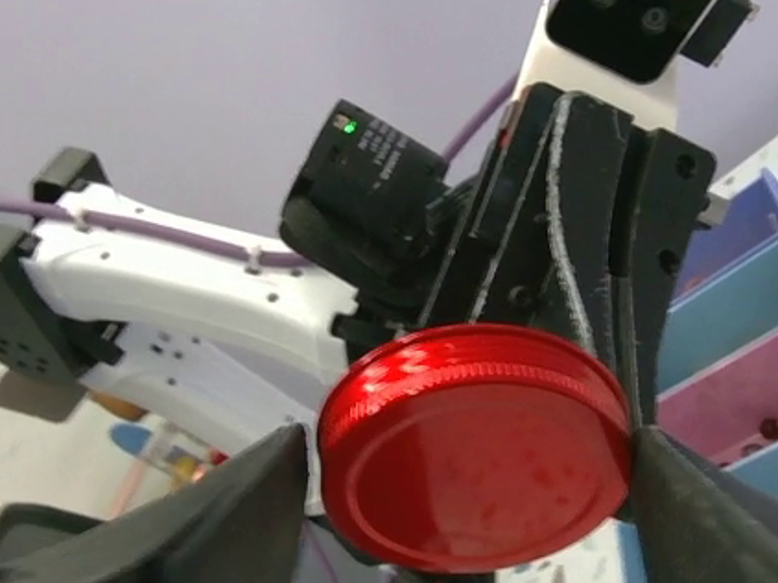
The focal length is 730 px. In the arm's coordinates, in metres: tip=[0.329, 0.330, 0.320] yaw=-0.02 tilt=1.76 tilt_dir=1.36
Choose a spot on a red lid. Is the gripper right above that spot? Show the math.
Red lid: pixel (478, 443)
Going straight down, the gripper lands: below the picture
Offset right in the picture ≈ 0.011 m
Offset up in the picture ≈ -0.017 m, ignoring height (the point only appears above the landing spot because of the viewpoint)
Picture right, in the arm's axes = (cos(yaw), sin(yaw)) = (cos(-0.02), sin(-0.02)) = (1.000, -0.020)
Picture up, in the arm's axes = (-sin(yaw), cos(yaw)) = (0.020, 1.000)
Move = offset right × picture right + offset up × picture up = 0.011 × (1.000, -0.020) + (-0.017) × (0.020, 1.000) = (0.011, -0.017) m
New position = tip + move = (0.329, 0.330) + (0.011, -0.017) = (0.340, 0.313) m
Distance to move = √(0.011² + (-0.017)²) = 0.02025 m
Lined up (within 0.02 m)? 0.02025 ≥ 0.02, so no
